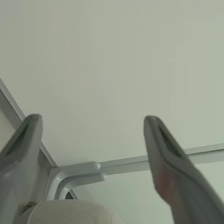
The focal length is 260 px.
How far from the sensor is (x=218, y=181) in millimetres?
922

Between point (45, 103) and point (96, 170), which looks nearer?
point (45, 103)

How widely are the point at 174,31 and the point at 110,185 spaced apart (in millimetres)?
603

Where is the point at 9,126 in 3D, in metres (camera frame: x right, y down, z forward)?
(-0.361, 0.051, 0.865)

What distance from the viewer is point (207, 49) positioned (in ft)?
2.193

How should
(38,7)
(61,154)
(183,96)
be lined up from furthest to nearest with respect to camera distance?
1. (61,154)
2. (183,96)
3. (38,7)

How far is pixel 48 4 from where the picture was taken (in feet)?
2.025

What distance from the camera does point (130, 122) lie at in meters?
0.815

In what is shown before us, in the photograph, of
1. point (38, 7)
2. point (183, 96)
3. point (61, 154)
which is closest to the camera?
point (38, 7)

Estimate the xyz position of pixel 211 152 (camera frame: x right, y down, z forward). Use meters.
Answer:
(0.323, 0.134, 0.856)

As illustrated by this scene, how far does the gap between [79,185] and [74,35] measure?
561mm

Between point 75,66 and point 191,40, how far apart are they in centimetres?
30.5

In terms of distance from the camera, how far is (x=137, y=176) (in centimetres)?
94.3

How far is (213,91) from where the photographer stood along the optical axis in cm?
73.4

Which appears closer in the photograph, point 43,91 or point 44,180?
point 43,91

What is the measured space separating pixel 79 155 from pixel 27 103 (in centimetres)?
26.8

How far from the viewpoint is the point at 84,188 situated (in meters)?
0.995

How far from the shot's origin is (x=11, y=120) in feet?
2.870

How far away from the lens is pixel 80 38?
2.177 ft

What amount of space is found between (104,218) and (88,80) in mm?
383

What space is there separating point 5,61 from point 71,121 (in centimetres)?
27.2

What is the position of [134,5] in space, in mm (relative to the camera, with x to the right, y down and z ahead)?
(52, -249, 617)

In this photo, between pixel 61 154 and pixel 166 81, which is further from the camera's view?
pixel 61 154
